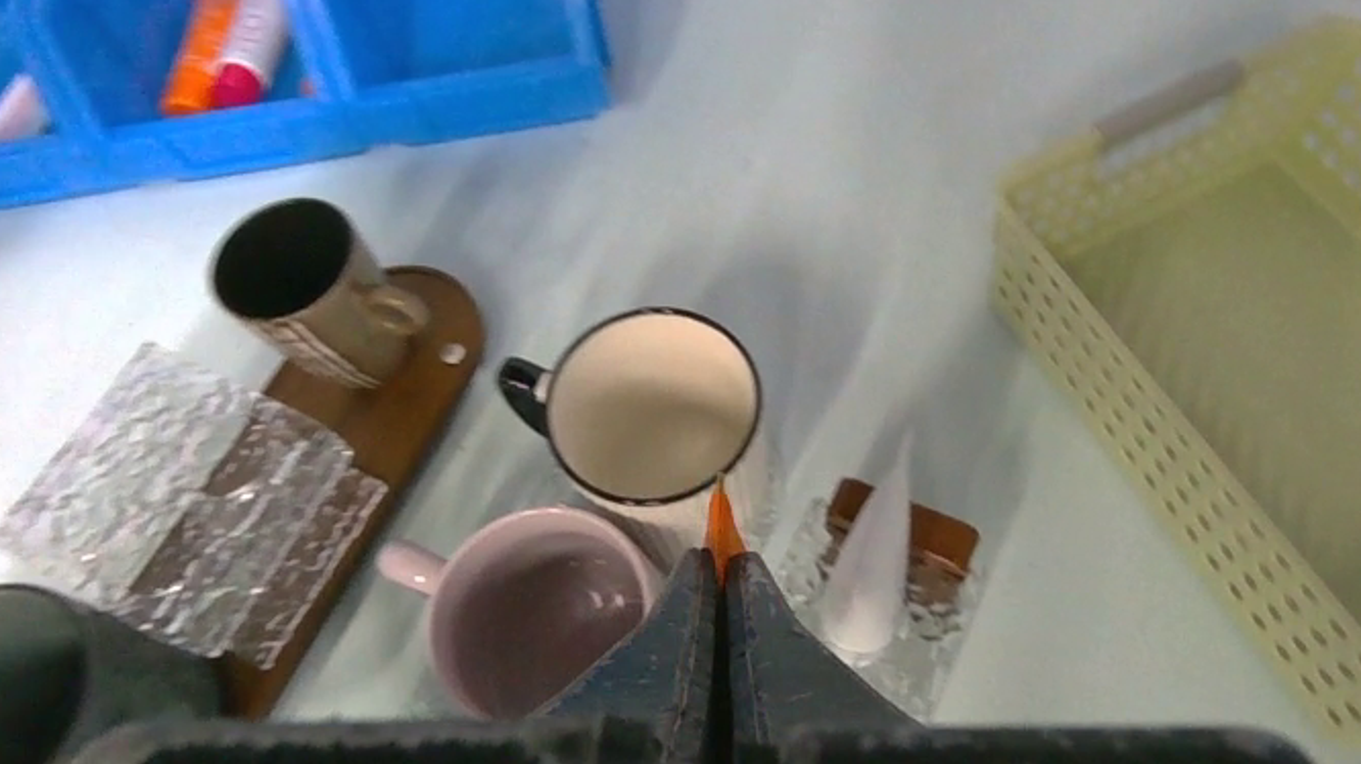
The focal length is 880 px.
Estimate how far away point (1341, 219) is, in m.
0.46
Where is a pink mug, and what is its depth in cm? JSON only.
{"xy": [546, 585], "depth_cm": 39.5}
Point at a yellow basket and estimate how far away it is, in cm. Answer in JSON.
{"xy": [1292, 272], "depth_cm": 44.9}
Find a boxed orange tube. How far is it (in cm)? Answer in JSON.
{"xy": [191, 64], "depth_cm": 56.4}
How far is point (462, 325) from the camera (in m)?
0.46
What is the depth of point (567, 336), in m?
0.48
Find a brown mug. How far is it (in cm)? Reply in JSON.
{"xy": [299, 278], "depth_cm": 41.7}
